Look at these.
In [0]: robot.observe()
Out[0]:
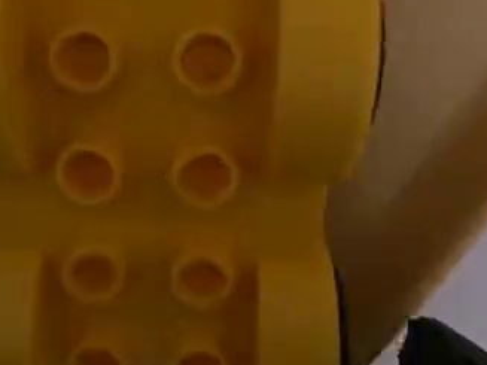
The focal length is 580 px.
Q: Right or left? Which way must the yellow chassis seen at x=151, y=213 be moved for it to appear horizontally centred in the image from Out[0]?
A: right
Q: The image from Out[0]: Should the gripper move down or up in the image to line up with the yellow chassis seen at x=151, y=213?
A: up
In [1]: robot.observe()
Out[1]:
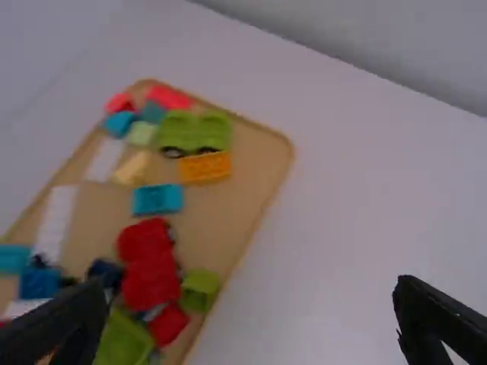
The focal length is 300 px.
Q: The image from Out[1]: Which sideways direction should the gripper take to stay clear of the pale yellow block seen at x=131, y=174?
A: right
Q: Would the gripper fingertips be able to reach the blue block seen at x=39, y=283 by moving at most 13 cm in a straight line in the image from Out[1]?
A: no
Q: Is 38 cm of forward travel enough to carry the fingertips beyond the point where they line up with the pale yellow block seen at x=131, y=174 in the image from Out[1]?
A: yes
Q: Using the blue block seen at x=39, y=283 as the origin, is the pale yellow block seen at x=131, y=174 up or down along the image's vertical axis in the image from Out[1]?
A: up
